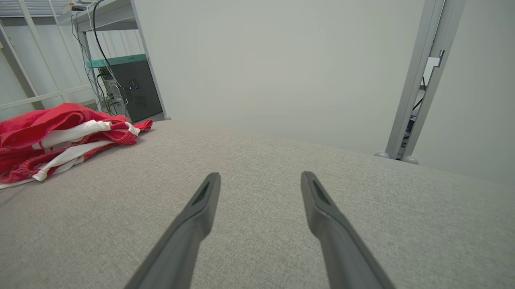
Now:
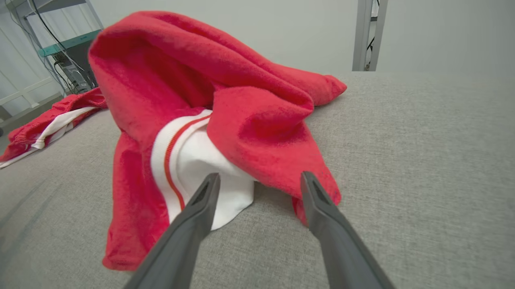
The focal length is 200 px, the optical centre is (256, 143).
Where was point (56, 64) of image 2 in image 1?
[99, 76]
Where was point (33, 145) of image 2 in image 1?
[34, 176]
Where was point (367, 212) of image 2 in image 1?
out of view
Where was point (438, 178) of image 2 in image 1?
out of view
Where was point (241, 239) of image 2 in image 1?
out of view
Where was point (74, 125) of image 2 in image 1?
[85, 159]
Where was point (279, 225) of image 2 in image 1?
out of view
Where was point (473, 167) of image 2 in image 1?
out of view
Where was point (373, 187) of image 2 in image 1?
out of view
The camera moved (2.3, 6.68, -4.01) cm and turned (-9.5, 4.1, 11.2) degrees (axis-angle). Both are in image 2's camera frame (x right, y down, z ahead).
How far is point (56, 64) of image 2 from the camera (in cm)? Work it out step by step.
Same point in image 1: (99, 76)
Lens distortion: too large to triangulate
Depth ≈ 121.3 cm
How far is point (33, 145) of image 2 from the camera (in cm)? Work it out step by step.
Same point in image 1: (34, 176)
Lens distortion: too large to triangulate
Depth ≈ 31.7 cm
